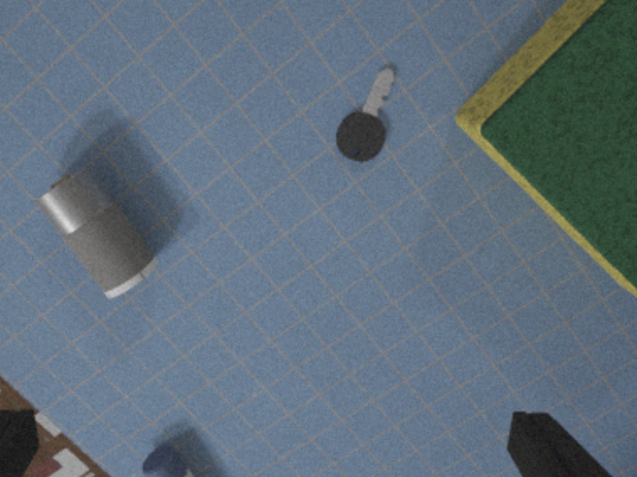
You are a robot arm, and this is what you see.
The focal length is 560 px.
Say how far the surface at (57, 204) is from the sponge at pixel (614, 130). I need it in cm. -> 20.4 cm
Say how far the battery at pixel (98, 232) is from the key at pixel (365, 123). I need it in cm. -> 11.6 cm
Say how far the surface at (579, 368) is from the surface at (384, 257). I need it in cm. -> 11.2 cm
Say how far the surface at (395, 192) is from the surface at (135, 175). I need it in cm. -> 11.2 cm
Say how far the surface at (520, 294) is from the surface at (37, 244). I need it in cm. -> 21.9 cm
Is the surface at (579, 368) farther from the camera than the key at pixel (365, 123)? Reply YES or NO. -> YES
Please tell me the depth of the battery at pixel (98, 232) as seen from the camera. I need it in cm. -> 21.6 cm
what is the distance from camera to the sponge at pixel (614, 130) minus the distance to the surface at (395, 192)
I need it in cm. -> -4.2 cm
